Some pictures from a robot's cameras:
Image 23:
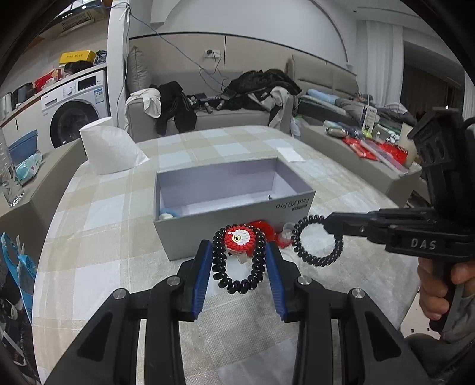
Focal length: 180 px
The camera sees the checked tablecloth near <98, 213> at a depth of 24.1 cm.
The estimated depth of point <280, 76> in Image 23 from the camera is 132.5 cm.
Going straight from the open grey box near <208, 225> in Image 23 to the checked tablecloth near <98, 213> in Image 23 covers 21.4 cm.
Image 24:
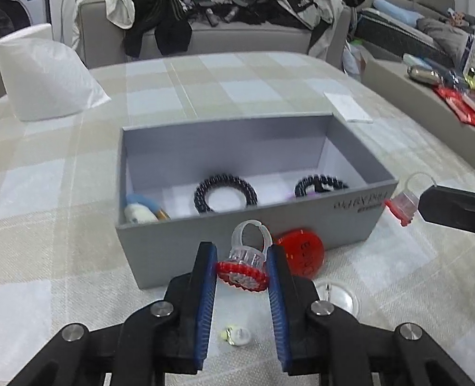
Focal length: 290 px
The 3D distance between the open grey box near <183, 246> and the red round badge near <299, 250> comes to 7.1 cm.
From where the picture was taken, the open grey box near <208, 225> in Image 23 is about 17.6 cm away.
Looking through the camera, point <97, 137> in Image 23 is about 29.4 cm away.
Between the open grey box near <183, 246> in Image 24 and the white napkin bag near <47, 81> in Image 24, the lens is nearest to the open grey box.
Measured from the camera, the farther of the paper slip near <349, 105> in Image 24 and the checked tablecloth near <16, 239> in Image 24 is the paper slip.
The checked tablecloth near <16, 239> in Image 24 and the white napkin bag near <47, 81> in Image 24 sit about 22.2 cm from each other.
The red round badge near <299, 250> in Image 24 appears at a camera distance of 17.8 cm.
